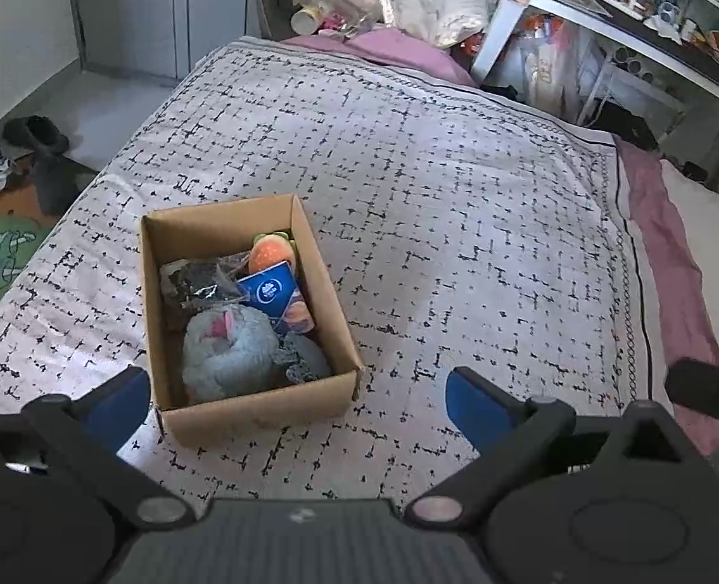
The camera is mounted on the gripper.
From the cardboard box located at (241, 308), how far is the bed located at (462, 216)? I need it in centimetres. 32.0 cm
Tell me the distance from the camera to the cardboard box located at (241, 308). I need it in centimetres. 40.9 cm
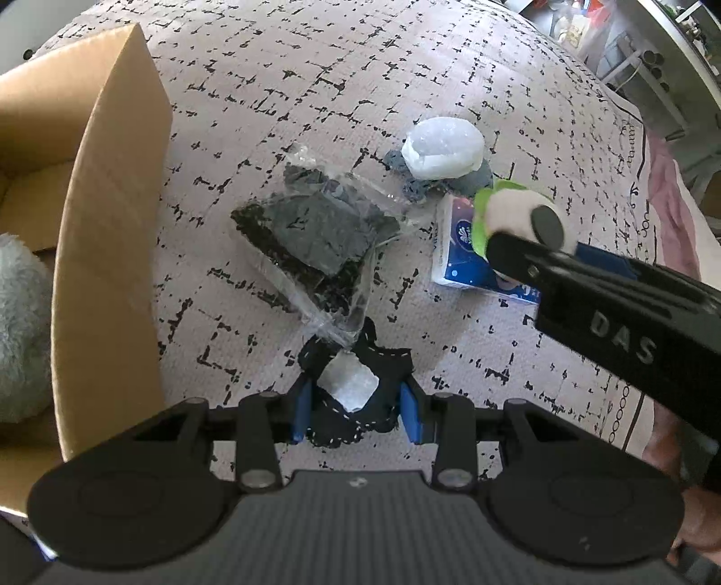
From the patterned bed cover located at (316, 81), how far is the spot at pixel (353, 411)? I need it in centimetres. 22.1 cm
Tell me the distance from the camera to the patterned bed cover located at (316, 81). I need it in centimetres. 20.7 cm
